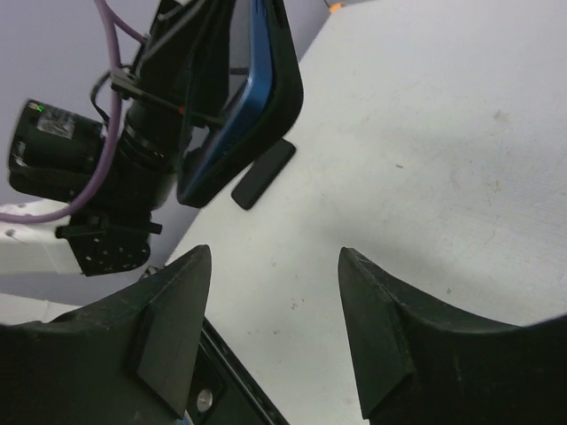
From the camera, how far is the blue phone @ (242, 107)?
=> Around 10.9cm
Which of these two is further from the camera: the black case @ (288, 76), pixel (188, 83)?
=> Pixel (188, 83)
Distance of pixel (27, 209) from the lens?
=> Around 30.7cm
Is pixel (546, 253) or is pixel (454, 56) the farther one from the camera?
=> Pixel (454, 56)
